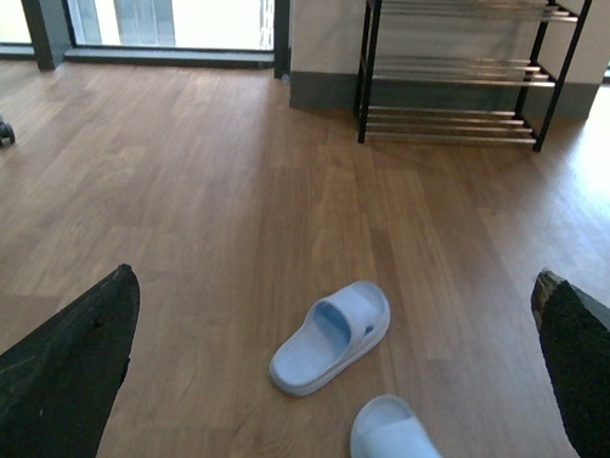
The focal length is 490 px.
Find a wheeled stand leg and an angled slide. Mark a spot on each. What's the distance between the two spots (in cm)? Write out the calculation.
Wheeled stand leg: at (3, 131), depth ~ 122.1 cm
Angled slide: at (345, 324), depth ~ 68.5 cm
Gap in the image plane ~ 86.8 cm
Depth gap = 122.1 - 68.5 = 53.6 cm
Total distance = sqrt(gap in the image plane**2 + depth gap**2) = sqrt(86.8**2 + 53.6**2) = 102.0 cm
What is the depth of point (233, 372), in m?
0.662
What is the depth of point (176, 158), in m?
1.151
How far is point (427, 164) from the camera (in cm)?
112.3
